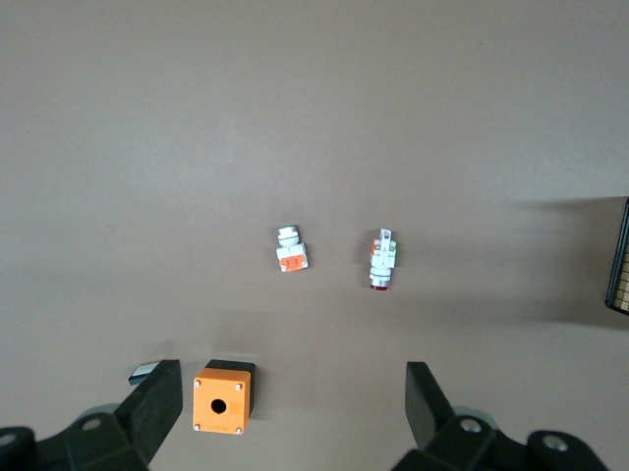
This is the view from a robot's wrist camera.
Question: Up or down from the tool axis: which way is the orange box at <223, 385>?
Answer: down

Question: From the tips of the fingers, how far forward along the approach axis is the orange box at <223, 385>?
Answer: 13in

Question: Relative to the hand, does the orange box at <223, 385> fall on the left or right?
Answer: left

